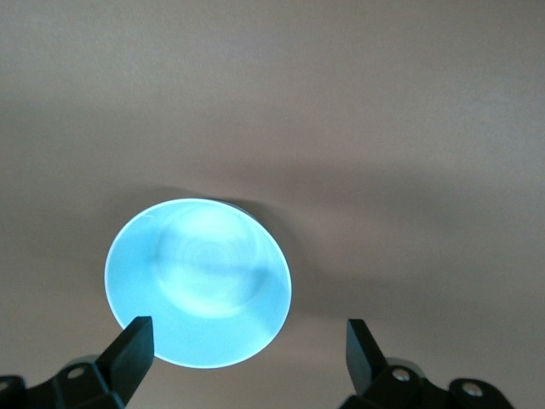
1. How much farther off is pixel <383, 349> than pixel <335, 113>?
It's 4.5 cm deeper.
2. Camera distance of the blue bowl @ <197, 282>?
It's about 25.1 cm away.
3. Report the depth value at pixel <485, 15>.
Pixel <485, 15> sits about 20.9 cm away.
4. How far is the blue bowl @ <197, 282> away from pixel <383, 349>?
~16.2 cm
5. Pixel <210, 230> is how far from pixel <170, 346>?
It comes to 8.7 cm.
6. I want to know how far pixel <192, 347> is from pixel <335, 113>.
Straight line: 19.4 cm.
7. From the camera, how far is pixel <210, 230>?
Its depth is about 23.9 cm.
